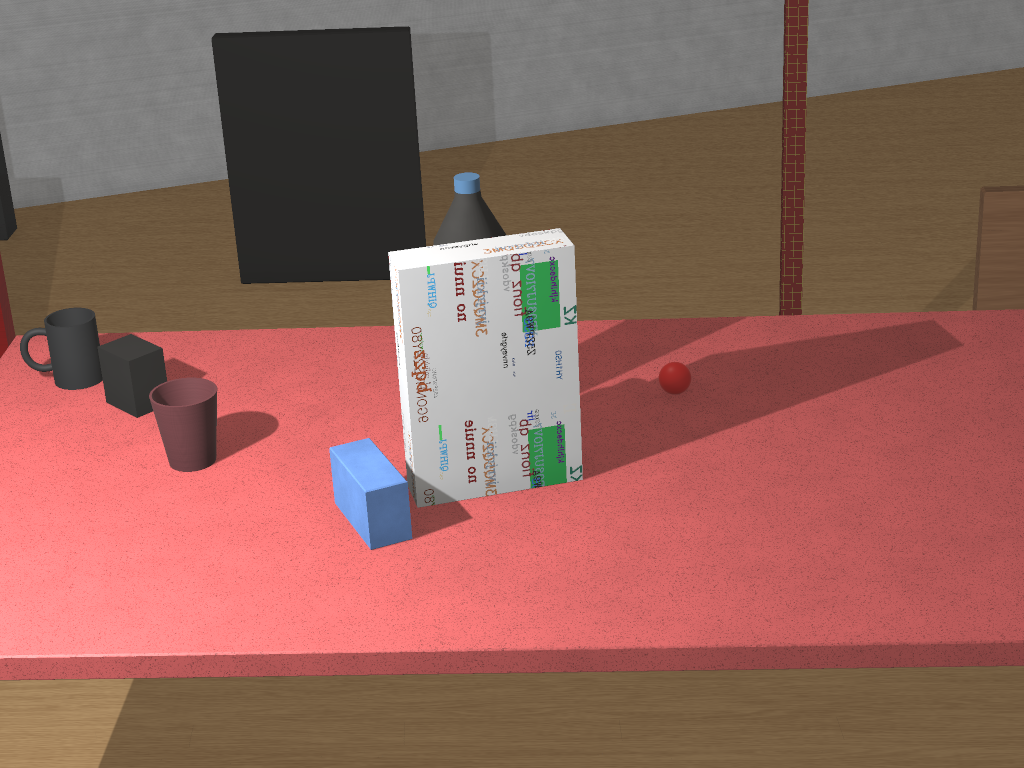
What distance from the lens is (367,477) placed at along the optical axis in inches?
77.51

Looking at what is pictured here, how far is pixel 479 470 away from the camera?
205.2cm

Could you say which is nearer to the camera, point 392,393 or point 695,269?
point 392,393

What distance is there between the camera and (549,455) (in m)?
2.07

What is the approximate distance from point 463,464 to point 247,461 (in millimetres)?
291

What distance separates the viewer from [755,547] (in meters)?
1.94

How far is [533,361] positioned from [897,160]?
3.62 meters

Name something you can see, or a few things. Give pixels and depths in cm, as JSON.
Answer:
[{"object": "cup", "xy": [187, 422], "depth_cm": 211.9}, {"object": "mug", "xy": [68, 348], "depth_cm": 235.3}]

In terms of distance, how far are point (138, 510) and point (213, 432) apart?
13.6cm

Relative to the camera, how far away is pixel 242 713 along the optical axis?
305.3 cm

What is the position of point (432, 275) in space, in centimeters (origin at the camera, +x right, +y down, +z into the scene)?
(-8.4, -11.5, 194.0)

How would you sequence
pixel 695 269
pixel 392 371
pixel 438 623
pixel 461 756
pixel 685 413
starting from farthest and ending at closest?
pixel 695 269, pixel 461 756, pixel 392 371, pixel 685 413, pixel 438 623

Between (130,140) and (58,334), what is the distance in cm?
318.4

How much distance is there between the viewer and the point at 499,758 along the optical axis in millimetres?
2910

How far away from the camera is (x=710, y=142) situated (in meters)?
5.64

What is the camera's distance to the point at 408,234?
4.69 m

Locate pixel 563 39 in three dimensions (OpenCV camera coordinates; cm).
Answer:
(16.0, -107.1, 567.9)
